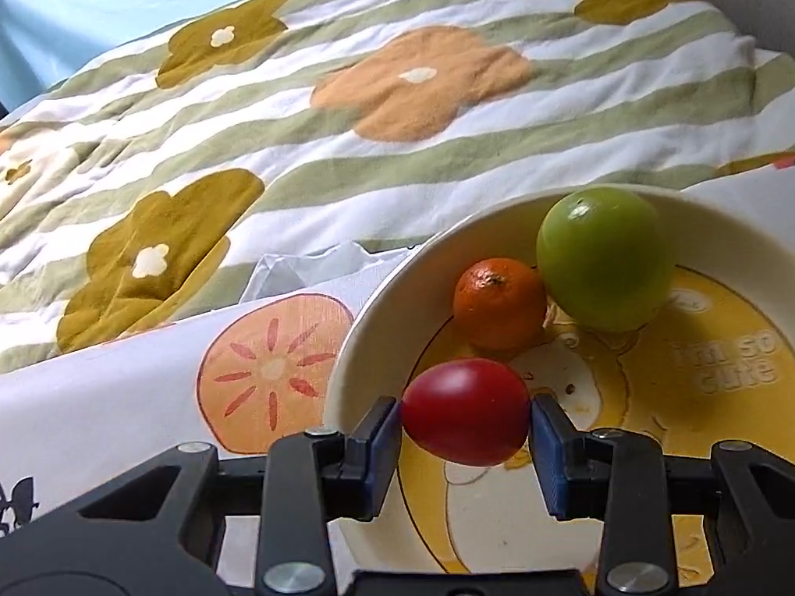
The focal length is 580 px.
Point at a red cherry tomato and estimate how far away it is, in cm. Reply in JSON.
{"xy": [465, 412], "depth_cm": 13.9}
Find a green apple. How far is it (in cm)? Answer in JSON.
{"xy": [603, 257], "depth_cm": 20.6}
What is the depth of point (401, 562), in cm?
16.3
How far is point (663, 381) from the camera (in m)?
0.21
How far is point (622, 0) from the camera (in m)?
0.81
